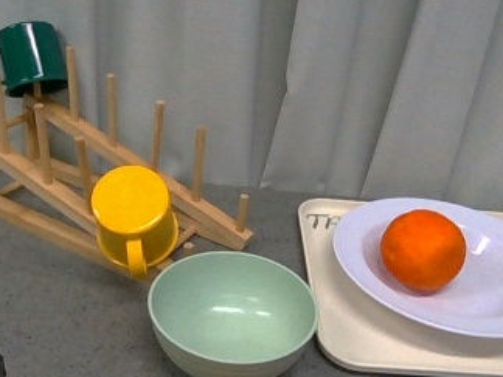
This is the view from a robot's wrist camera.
- Out of the orange at (423, 245) and the dark green mug at (30, 48), which is closer in?
- The orange.
- Tell me how wide the orange at (423, 245) is. [cm]
- About 7.7 centimeters.
